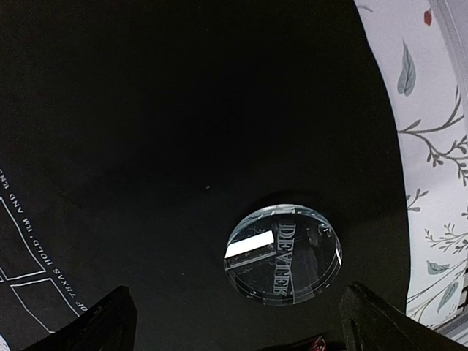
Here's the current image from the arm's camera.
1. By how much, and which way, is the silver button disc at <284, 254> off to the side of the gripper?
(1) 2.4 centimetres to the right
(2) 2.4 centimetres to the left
(1)
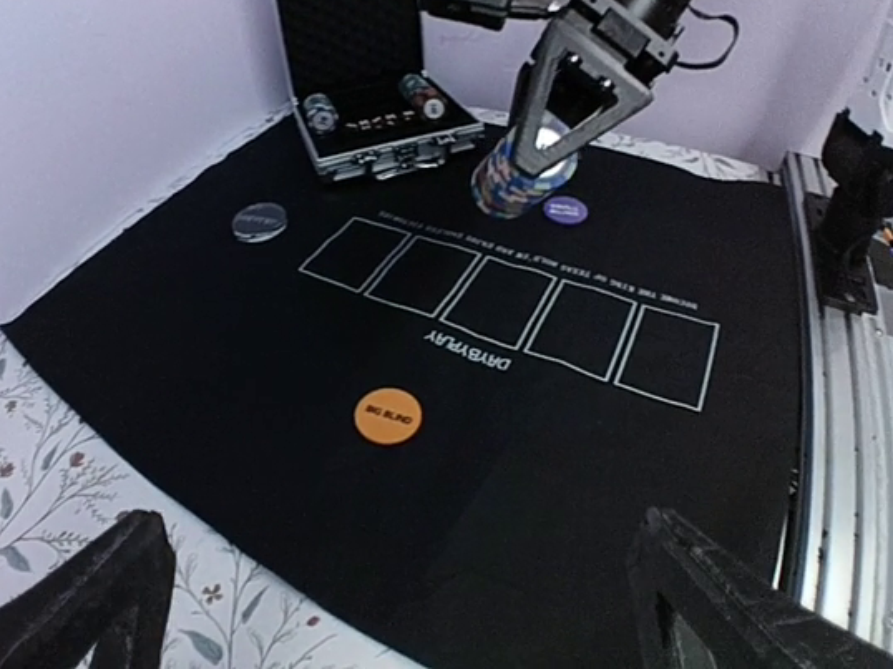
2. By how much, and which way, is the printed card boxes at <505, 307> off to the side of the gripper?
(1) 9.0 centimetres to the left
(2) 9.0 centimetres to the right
(2)
